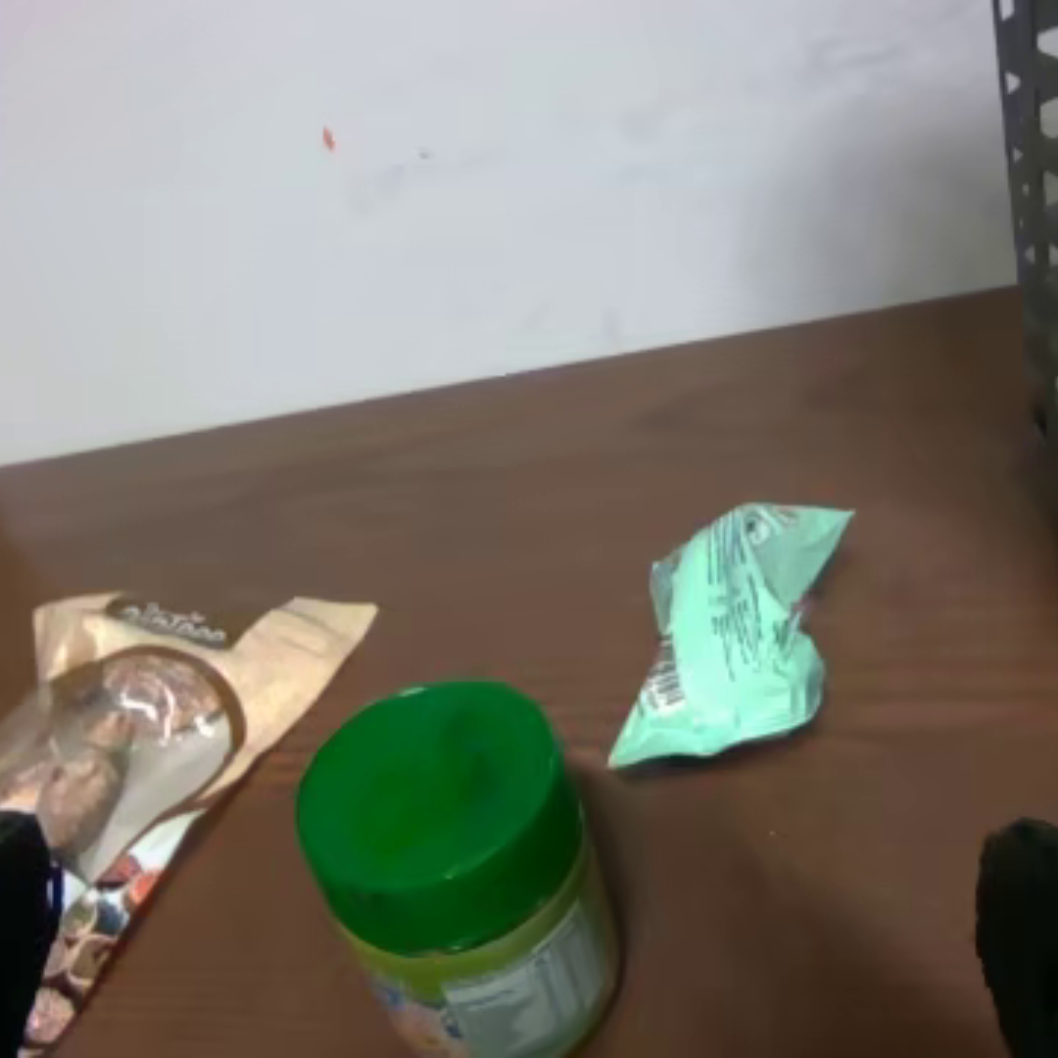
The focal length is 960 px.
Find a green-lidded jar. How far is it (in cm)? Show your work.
Position in the image: (442, 836)
Endpoints: (339, 924), (586, 836)
Span in pixels = √((586 − 339)² + (924 − 836)²) = 262 px
True span ≈ 6.0 cm
Depth = focal length × true span ÷ span in pixels = 960 × 6.0 ÷ 262 = 22.0 cm
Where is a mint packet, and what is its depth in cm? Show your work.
Position in the image: (736, 674)
Endpoints: (660, 627), (817, 652)
Span in pixels = √((817 − 660)² + (652 − 627)²) = 159 px
True span ≈ 4.9 cm
Depth = focal length × true span ÷ span in pixels = 960 × 4.9 ÷ 159 = 29.6 cm
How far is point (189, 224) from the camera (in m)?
0.605
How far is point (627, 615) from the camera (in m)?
0.397
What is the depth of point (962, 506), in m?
0.403
